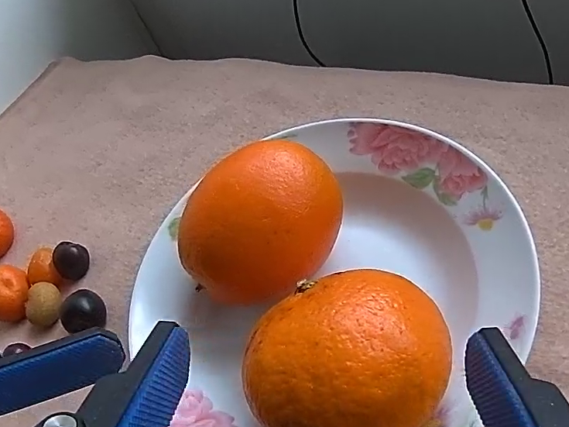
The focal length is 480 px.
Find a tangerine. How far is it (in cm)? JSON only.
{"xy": [348, 364], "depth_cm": 12.6}
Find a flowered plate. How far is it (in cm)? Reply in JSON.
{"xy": [430, 214], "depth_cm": 21.3}
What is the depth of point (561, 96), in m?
0.252
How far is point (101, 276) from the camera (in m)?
0.264
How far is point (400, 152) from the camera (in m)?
0.226
